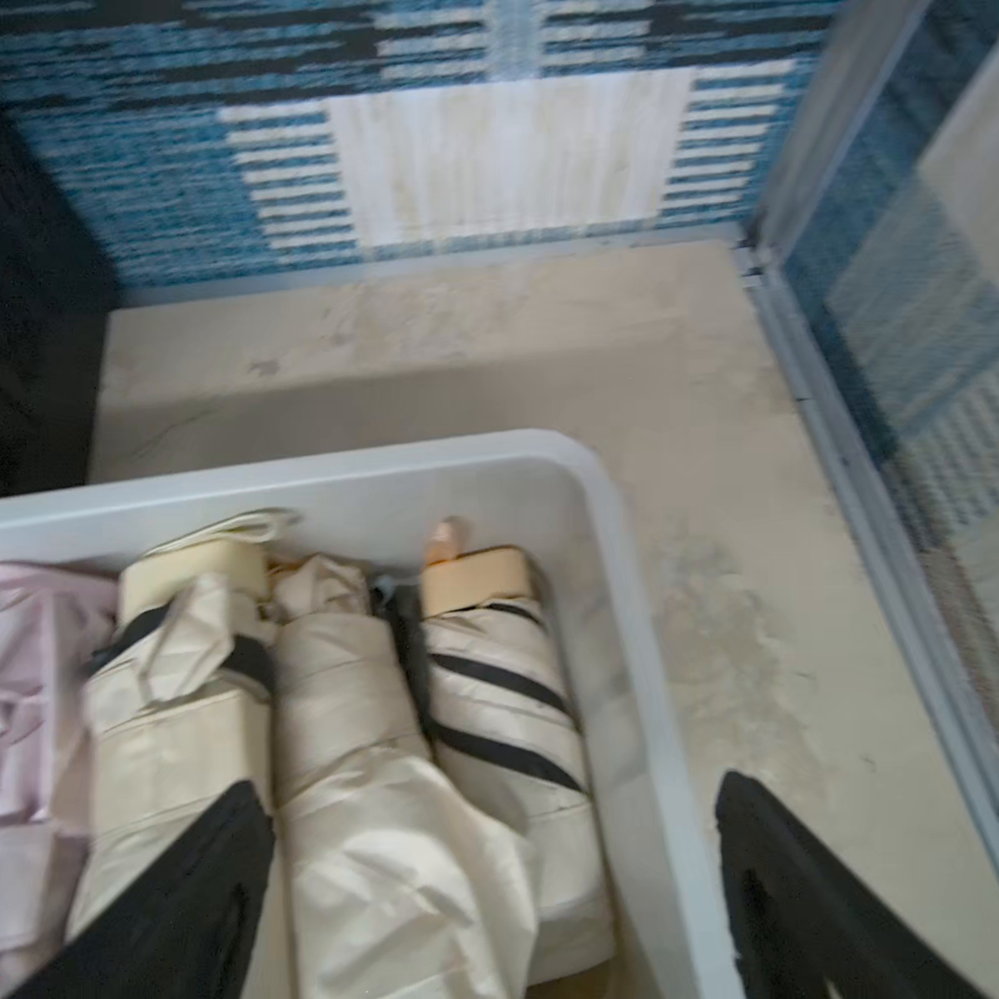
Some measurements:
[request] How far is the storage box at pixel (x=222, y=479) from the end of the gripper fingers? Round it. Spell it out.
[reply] sixteen centimetres
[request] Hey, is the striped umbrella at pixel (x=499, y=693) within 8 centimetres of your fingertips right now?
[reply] nope
